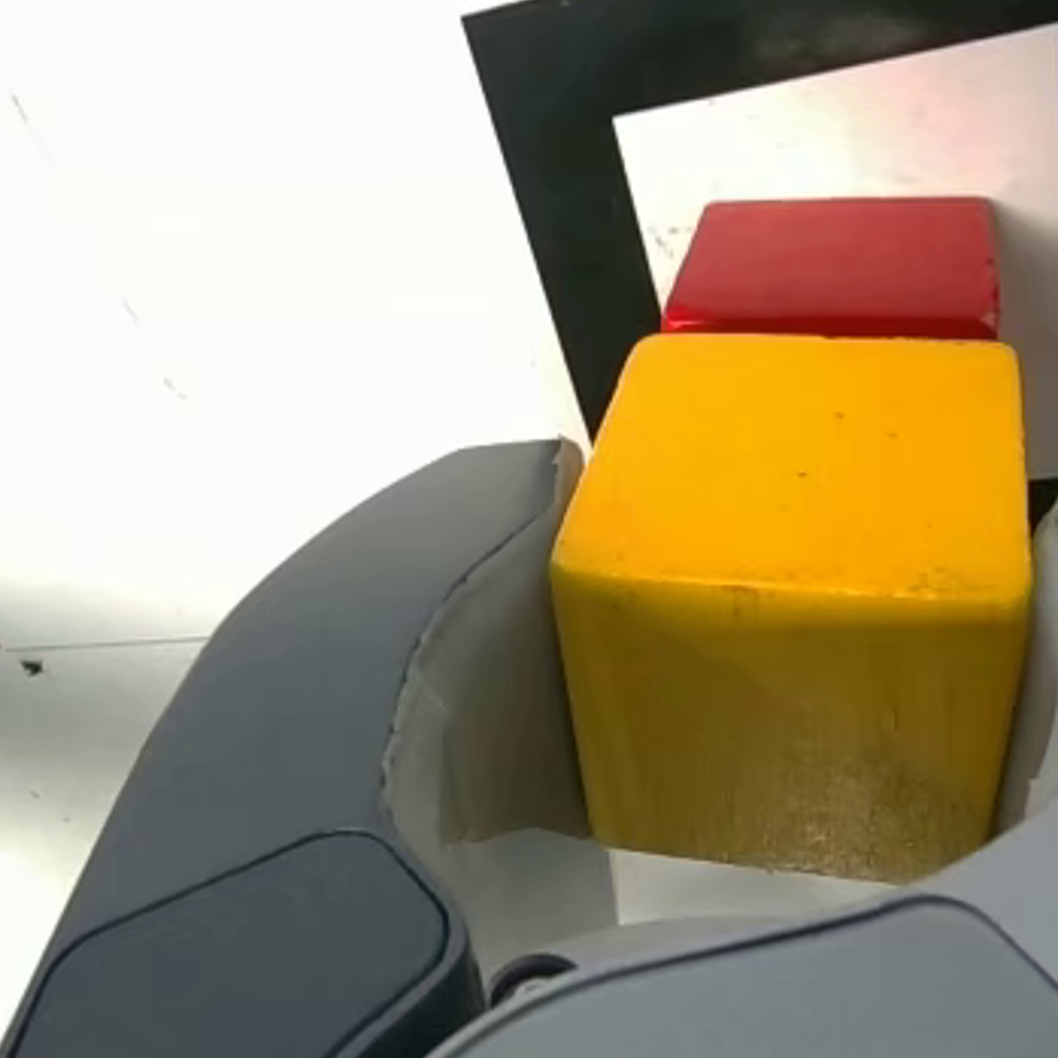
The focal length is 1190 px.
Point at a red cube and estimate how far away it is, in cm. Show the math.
Position in the image: (847, 265)
Edge pixels: (680, 268), (995, 268)
Size in pixels = 995 - 680 = 315 px
Actual size ≈ 4.0 cm
Depth = focal length × actual size / size in pixels = 1190 × 4.0 / 315 = 15.1 cm
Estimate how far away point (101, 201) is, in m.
0.20
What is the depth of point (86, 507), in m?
0.25
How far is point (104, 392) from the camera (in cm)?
22.6
